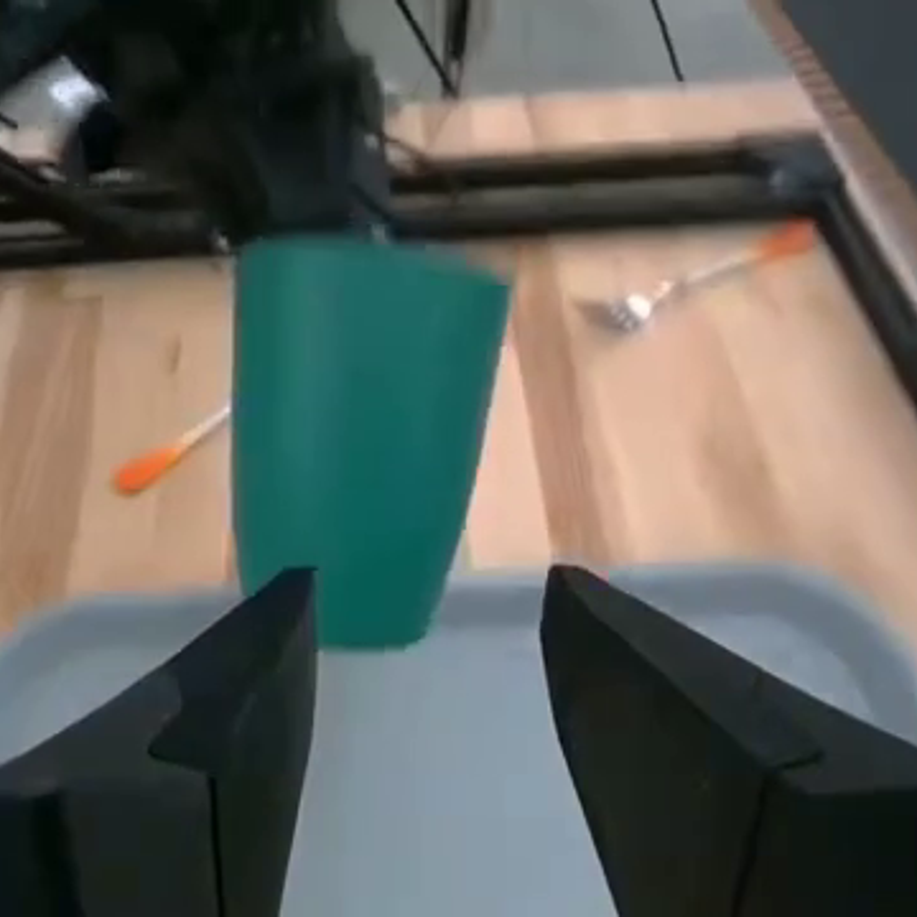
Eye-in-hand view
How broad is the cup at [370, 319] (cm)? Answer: 6.4 cm
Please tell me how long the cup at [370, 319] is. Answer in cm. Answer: 10.1 cm
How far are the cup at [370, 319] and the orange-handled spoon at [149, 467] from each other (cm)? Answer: 32.3 cm
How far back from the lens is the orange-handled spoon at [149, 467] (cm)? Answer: 48.7 cm
